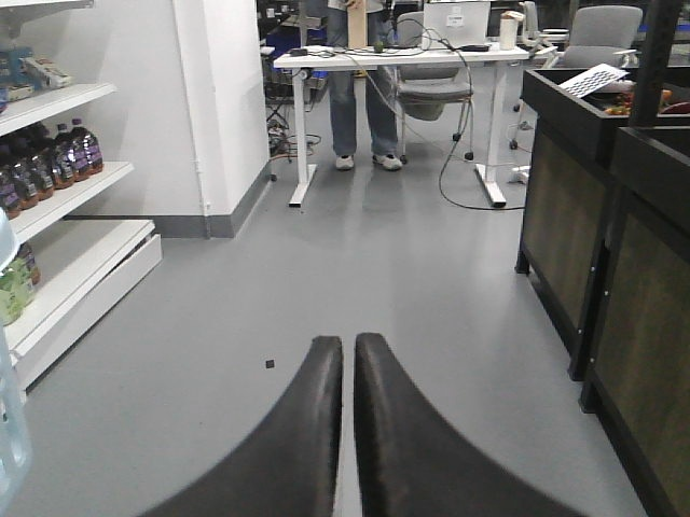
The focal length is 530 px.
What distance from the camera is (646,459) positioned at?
1089mm

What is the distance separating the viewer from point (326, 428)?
0.08 metres

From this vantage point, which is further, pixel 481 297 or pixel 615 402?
pixel 481 297

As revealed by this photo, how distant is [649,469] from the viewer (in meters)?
1.07

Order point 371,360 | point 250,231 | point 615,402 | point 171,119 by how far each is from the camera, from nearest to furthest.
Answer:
1. point 371,360
2. point 615,402
3. point 171,119
4. point 250,231

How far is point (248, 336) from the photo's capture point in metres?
1.72

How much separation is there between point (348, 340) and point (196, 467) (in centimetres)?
57.5

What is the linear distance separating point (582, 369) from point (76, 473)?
50.44 inches

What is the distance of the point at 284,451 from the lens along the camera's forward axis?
74 mm

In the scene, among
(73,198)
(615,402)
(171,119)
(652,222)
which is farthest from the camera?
(171,119)

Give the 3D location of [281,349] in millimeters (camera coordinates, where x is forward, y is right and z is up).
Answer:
(1648, -187, -334)

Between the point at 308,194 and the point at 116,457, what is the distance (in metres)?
1.87

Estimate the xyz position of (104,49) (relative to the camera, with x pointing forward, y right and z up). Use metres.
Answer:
(2.196, -0.971, 0.787)

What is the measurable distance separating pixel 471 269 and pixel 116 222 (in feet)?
4.97

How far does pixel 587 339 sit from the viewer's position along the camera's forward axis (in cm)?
140.2

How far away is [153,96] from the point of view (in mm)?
2243

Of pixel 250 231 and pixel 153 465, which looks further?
pixel 250 231

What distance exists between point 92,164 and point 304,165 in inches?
47.61

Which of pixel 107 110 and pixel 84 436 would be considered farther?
pixel 107 110

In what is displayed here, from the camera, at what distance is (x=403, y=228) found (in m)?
2.48

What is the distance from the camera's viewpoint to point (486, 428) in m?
1.32

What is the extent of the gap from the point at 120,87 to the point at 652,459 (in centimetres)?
222.0

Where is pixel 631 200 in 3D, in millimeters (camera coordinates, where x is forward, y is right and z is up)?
(1147, 616, 87)
